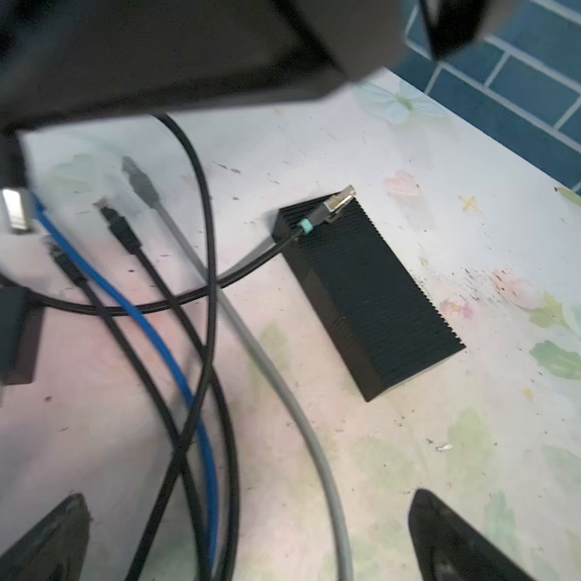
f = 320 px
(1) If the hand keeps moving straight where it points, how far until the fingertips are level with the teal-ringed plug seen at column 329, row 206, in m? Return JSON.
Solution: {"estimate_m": 0.171}
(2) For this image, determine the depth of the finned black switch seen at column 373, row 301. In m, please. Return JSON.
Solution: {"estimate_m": 0.218}
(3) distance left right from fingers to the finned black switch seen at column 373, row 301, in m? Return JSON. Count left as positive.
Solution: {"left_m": -0.088}
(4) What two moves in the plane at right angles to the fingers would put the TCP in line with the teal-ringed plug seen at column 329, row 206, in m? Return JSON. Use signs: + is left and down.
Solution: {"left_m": -0.061, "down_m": -0.051}
